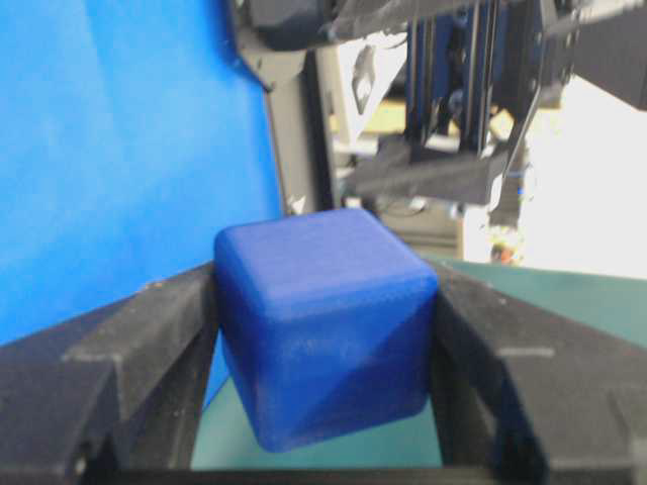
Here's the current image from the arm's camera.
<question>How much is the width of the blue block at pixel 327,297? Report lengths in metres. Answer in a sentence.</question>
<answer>A gripper closing on the blue block at pixel 327,297 needs an opening of about 0.045 metres.</answer>
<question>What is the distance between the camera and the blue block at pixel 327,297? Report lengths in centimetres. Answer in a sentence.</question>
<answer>The camera is separated from the blue block at pixel 327,297 by 12.4 centimetres.</answer>
